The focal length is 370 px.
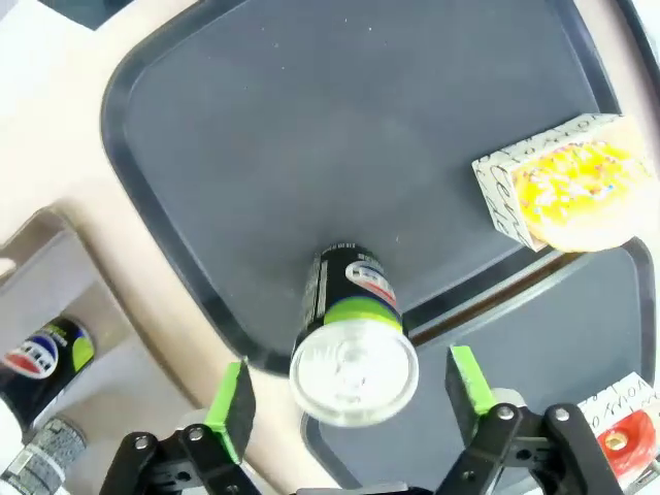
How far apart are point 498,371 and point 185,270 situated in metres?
0.258

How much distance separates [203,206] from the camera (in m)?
0.238

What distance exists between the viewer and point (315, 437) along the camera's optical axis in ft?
0.963

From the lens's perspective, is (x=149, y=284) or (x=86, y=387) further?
(x=86, y=387)

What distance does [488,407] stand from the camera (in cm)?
9.8

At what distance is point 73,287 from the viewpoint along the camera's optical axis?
253mm

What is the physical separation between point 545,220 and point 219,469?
180 mm

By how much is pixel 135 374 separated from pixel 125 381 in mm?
15

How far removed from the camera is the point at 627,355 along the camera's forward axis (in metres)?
0.282

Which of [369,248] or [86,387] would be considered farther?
[86,387]

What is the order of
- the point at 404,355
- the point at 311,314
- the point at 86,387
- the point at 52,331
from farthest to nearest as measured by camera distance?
1. the point at 86,387
2. the point at 52,331
3. the point at 311,314
4. the point at 404,355

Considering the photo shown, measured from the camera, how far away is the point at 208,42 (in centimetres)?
20.5

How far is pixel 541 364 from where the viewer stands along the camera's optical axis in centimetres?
27.9

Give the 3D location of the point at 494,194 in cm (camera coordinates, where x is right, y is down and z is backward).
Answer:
(10.1, -3.6, -21.3)

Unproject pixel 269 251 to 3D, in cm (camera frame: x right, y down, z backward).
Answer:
(-4.0, -0.1, -24.7)

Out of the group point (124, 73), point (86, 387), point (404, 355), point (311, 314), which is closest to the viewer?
point (404, 355)

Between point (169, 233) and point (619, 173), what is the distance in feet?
0.926

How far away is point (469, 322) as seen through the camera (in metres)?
0.265

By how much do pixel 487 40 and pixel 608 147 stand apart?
0.105m

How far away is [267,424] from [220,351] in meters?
0.080

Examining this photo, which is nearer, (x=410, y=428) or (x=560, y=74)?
(x=560, y=74)

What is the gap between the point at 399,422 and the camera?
0.292 metres

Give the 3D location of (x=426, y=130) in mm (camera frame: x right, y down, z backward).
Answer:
(61, -78, -224)
